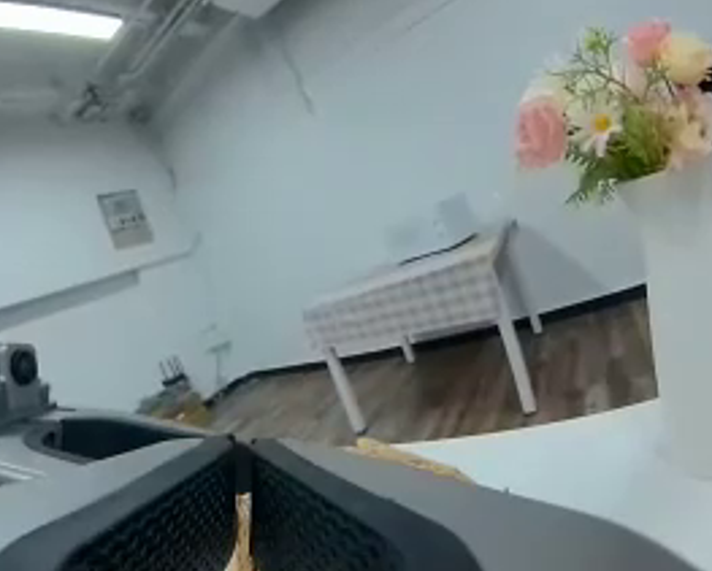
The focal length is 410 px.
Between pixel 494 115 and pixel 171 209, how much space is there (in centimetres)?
292.1

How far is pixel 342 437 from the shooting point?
2337 mm

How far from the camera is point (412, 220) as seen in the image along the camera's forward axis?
2.255 metres

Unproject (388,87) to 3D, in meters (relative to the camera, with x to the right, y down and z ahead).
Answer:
(0.263, -1.305, 2.602)

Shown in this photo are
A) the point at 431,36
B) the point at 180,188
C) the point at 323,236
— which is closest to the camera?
the point at 431,36

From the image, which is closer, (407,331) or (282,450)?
(282,450)

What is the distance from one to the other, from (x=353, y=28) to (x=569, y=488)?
293.3 centimetres

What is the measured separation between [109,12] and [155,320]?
2516 millimetres

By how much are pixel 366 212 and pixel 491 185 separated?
2.848ft

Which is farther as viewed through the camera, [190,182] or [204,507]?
[190,182]

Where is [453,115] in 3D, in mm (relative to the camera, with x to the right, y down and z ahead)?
(646, -1046, 2496)

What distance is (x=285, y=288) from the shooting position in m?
3.438

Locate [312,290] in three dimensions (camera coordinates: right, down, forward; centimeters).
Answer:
(-34.5, 4.7, 333.3)

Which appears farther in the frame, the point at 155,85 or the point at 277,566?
the point at 155,85

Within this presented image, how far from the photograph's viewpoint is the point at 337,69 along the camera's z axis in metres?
2.690

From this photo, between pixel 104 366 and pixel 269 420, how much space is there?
4.543 ft

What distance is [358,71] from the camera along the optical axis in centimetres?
263.6

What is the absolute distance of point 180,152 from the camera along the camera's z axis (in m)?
3.520

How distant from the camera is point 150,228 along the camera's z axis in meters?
3.375

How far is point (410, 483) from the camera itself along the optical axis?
0.294 ft

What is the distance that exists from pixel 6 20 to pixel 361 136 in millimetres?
2328

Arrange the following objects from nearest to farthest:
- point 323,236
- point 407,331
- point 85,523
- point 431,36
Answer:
point 85,523 < point 407,331 < point 431,36 < point 323,236

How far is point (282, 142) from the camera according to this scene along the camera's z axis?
3.048 meters
